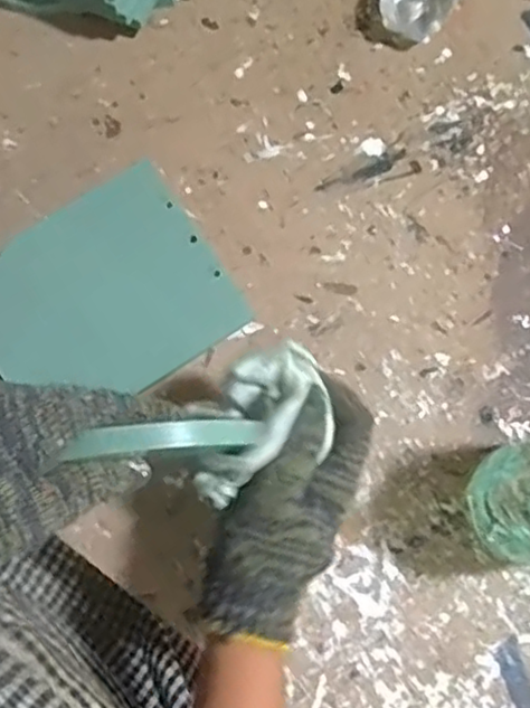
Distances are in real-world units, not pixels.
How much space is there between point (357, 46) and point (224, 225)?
0.183m

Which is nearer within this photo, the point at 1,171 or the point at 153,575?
the point at 153,575

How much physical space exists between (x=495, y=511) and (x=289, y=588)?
15.0 cm

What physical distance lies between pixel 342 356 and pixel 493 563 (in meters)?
0.174

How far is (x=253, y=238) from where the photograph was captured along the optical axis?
0.551 meters

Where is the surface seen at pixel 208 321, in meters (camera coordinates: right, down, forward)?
(-0.041, -0.024, 0.529)

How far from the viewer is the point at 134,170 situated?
1.761 ft

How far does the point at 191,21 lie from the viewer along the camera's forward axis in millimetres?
579

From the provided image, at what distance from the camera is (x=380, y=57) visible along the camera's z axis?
58.6 cm

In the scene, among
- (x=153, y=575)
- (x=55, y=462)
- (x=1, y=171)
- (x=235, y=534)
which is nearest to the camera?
(x=55, y=462)

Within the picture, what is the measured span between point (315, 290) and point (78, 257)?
0.176 metres

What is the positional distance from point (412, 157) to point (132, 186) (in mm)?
216

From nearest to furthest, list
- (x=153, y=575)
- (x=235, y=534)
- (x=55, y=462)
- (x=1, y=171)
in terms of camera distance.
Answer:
(x=55, y=462)
(x=235, y=534)
(x=153, y=575)
(x=1, y=171)

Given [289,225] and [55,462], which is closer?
[55,462]

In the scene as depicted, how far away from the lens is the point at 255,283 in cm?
54.3

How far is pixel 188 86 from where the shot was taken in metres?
0.570

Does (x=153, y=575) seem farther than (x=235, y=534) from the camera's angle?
Yes

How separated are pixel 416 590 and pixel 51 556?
293 millimetres

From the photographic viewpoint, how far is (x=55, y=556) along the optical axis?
0.605 m

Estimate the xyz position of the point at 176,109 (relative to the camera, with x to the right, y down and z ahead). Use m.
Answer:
(-0.070, -0.191, 0.566)

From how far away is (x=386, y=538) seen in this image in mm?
514

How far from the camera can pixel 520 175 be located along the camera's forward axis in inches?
22.70

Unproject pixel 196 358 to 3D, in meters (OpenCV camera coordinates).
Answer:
(-0.050, 0.003, 0.527)
